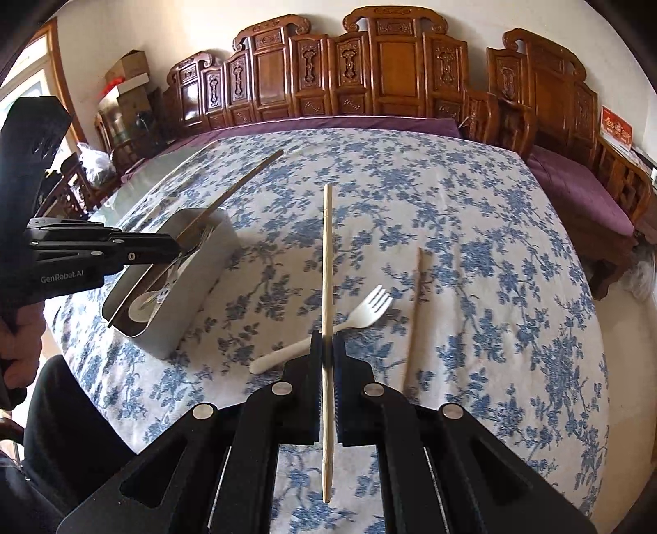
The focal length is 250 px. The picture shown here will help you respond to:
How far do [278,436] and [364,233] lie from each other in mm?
289

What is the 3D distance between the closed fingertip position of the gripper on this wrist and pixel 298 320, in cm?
12.8

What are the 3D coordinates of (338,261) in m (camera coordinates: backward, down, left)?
(-0.300, -0.019, -0.014)

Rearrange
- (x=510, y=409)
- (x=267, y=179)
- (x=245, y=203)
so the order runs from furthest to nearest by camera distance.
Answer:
(x=267, y=179) > (x=245, y=203) > (x=510, y=409)

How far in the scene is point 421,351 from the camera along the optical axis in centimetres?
21.5

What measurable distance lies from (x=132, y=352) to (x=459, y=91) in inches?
56.91

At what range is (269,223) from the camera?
36.6 cm

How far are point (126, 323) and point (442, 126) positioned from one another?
48.13 inches

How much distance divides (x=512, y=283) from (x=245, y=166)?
0.568m

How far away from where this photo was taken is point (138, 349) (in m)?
0.248

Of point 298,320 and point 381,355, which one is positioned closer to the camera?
point 381,355

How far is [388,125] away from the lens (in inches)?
36.16

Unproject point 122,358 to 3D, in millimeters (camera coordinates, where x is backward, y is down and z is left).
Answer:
(-241, 107, 271)

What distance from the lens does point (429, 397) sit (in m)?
0.186

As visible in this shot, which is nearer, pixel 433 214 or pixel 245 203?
pixel 433 214

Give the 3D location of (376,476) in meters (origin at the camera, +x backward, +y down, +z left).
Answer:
(-0.149, 0.155, -0.038)

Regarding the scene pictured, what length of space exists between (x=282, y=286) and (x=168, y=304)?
0.131 metres

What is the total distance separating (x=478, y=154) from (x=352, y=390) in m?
0.614

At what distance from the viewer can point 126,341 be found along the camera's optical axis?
25.7 centimetres

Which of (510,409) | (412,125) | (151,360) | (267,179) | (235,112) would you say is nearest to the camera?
(510,409)

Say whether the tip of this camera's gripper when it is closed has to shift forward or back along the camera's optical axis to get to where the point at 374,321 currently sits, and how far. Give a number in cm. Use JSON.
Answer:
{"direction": "forward", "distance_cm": 11.2}

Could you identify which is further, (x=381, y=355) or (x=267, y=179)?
(x=267, y=179)

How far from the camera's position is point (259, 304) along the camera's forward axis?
0.273 metres

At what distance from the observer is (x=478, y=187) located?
37.5 cm

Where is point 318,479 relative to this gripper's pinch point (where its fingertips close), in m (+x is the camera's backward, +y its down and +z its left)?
(-0.024, 0.124, 0.008)

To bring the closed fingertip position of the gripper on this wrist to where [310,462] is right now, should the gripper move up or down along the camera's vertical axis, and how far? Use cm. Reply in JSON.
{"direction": "down", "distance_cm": 11.2}

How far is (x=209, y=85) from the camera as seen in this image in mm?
1205
